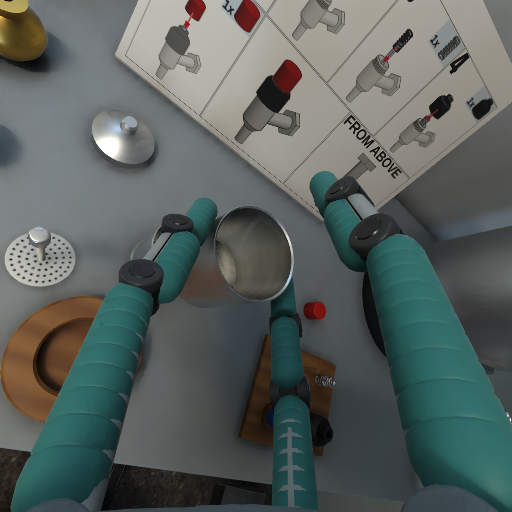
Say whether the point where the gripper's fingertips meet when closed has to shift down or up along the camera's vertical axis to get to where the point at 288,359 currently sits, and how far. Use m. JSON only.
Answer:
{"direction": "down", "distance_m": 0.061}

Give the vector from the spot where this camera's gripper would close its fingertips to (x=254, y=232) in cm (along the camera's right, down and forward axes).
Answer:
(-0.9, -0.5, 3.1)

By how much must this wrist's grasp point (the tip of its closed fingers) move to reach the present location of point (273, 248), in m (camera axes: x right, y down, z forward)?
(0.004, 0.006, 0.026)

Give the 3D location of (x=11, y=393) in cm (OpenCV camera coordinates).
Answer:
(-17.8, 10.0, 20.2)

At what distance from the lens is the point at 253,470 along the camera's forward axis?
0.320m

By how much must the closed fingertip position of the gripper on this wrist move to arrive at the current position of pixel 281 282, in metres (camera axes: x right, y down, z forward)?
(0.008, 0.029, 0.011)

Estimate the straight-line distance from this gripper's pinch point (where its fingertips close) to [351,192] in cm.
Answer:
6.2

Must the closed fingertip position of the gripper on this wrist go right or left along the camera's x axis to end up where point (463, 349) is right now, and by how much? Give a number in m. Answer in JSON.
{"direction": "right", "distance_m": 0.030}

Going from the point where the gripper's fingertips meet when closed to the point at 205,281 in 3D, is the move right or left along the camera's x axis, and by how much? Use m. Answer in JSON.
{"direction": "left", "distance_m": 0.037}

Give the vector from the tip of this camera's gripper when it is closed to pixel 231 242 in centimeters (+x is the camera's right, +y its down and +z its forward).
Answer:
(-2.8, 0.1, 5.5)

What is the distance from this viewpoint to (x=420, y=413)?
45mm

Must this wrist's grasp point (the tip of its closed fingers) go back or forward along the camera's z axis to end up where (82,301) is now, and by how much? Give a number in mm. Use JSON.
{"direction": "forward", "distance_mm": 73}

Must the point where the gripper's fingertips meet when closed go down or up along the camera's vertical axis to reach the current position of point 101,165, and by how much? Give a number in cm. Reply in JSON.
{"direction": "up", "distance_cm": 8.3}

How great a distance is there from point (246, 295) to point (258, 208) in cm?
6.4

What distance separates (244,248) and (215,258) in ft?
0.239

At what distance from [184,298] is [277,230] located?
0.268ft

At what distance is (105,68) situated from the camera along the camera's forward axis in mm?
313

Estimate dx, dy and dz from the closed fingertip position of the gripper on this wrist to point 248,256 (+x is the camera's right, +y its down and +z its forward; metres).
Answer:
(-0.014, 0.012, 0.050)

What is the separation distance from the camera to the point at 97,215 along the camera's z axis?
0.278 meters

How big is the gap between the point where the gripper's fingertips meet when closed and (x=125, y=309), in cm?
9.9
